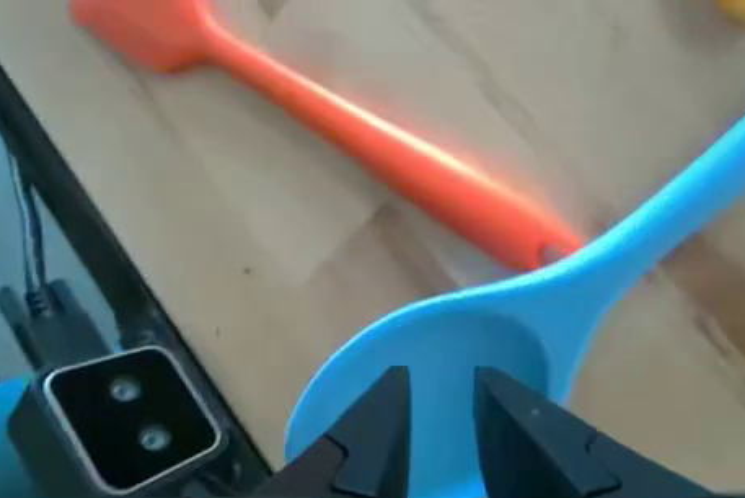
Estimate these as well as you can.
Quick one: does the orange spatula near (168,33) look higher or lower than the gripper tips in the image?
Higher.
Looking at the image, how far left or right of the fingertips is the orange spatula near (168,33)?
Left: 8.8 cm.
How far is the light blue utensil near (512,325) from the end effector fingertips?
About 2.3 cm.
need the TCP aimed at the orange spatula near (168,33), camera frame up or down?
Up.
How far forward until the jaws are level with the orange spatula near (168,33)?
About 9.9 cm.
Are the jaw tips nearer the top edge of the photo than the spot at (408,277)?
No.
